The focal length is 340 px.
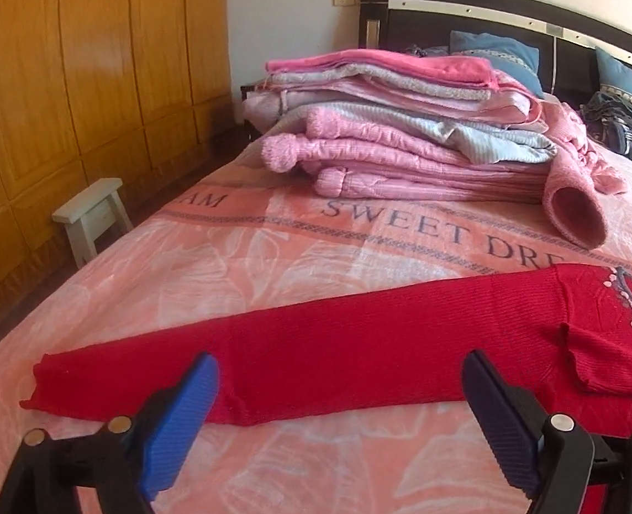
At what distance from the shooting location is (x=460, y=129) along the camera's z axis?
0.395 m

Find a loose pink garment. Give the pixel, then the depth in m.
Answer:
(572, 210), 0.365 m

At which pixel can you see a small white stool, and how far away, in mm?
(91, 221), 1077 mm

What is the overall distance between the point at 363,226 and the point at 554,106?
636 mm

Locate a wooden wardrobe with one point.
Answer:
[36, 77]

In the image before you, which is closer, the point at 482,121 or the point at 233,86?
the point at 482,121

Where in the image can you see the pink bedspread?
[285,492]

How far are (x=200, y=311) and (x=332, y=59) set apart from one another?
38.3cm

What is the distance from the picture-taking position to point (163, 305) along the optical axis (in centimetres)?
31.1

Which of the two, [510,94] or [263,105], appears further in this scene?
[263,105]

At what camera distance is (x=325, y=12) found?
1.494 m

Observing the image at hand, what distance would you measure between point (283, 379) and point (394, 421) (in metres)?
0.084

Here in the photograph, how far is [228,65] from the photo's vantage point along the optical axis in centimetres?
184.8

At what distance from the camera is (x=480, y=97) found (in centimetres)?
38.8

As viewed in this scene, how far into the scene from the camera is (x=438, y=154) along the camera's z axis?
416 millimetres

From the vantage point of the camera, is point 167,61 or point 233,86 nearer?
point 167,61

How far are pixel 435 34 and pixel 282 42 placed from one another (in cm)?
86.7

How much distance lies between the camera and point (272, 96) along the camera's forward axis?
470 millimetres

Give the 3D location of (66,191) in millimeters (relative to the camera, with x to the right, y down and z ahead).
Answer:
(-1031, -268, 1100)

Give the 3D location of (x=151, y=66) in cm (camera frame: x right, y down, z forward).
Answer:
(-82.2, -92.6, 132.7)

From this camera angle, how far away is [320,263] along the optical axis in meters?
0.351
